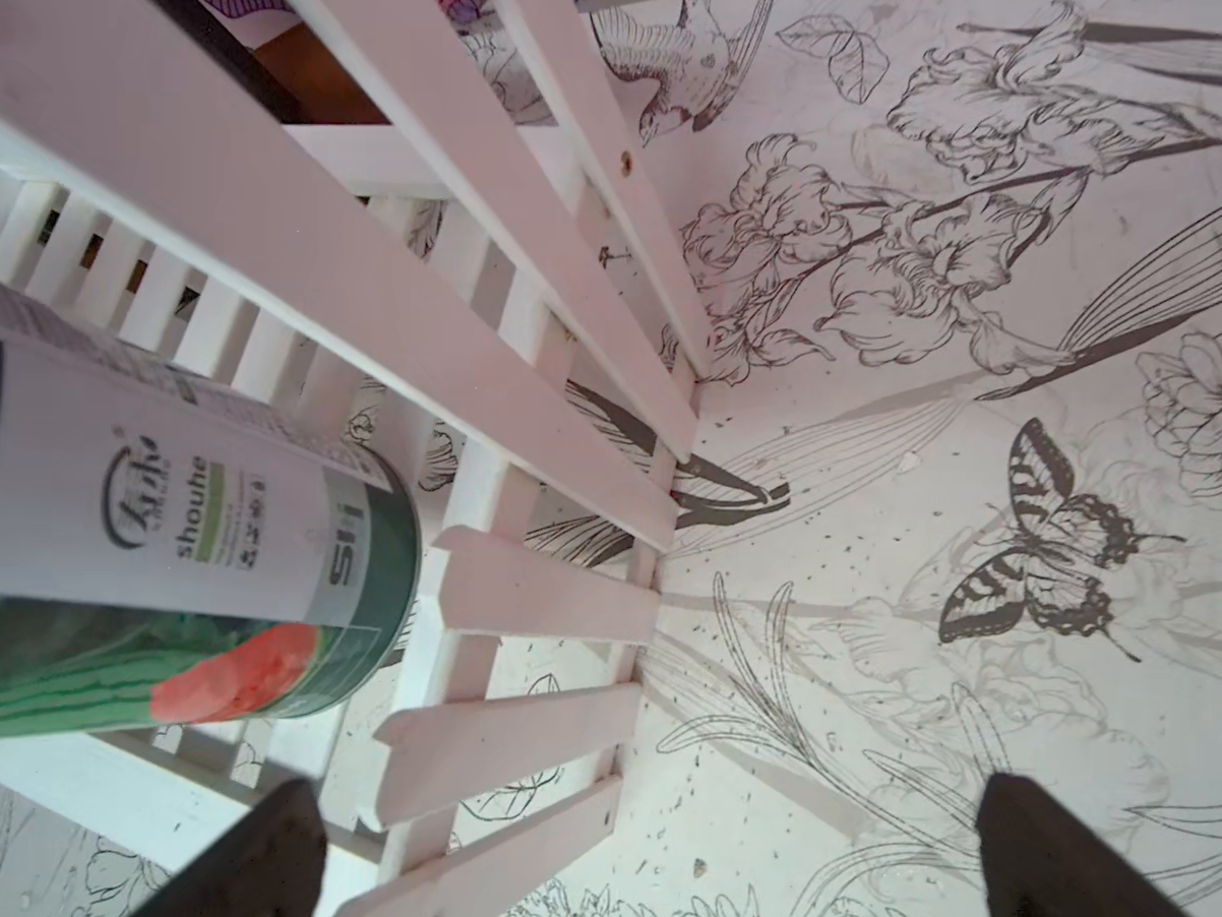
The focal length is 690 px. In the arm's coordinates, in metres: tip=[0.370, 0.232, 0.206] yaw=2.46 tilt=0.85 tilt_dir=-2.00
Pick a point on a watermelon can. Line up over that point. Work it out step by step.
Watermelon can: pixel (15, 533)
Where the gripper would land: (795, 747)
Error right in the image ≈ -0.085 m
Error up in the image ≈ 0.035 m
Image right, in the arm's axes = (cos(yaw), sin(yaw)) = (cos(2.46), sin(2.46)) = (-0.777, 0.630)
Image up, in the arm's axes = (-sin(yaw), cos(yaw)) = (-0.630, -0.777)
Move = error right × image right + error up × image up = -0.085 × (-0.777, 0.630) + 0.035 × (-0.630, -0.777) = (0.044, -0.081) m
Target = tip + move = (0.370, 0.232) + (0.044, -0.081) = (0.414, 0.151) m
Distance to move = √(0.044² + (-0.081)²) = 0.092 m
Lined up before the move (within 0.02 m)? 0.092 ≥ 0.02, so no
